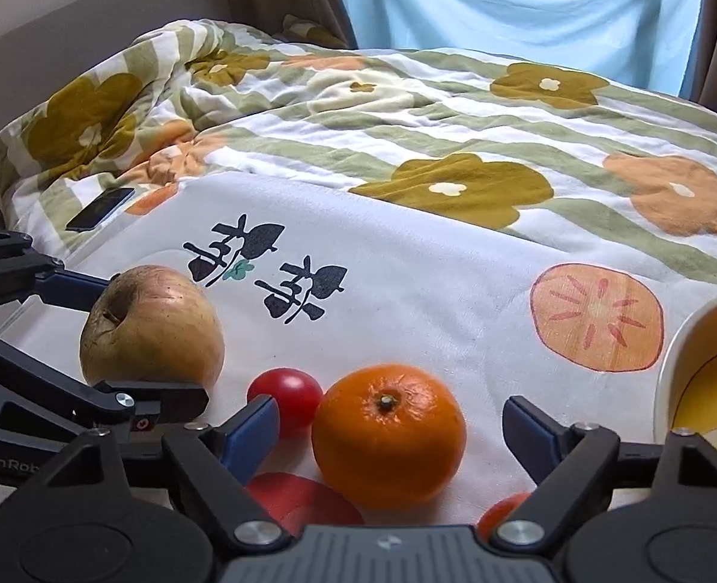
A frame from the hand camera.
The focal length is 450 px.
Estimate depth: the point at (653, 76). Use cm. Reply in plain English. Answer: Along the camera's viewing axis, the point at (653, 76) is 108.7 cm out.
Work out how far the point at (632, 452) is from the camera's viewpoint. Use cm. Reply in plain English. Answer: From the viewpoint of this photo, the point at (632, 452) is 7.9 cm away.
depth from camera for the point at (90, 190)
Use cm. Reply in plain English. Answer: The distance from the camera to the point at (90, 190) is 78.0 cm.
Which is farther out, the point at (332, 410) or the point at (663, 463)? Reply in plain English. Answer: Ranking the point at (332, 410) and the point at (663, 463) by depth, the farther comes out as the point at (332, 410).
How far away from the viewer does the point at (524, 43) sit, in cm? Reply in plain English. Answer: Relative to the camera, the point at (524, 43) sits at a depth of 123.7 cm.
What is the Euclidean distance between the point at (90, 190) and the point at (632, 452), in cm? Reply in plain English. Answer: Between the point at (90, 190) and the point at (632, 452), the distance is 95.8 cm.
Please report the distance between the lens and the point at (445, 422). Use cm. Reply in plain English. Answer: In this image, the depth of the point at (445, 422) is roughly 15.0 cm.
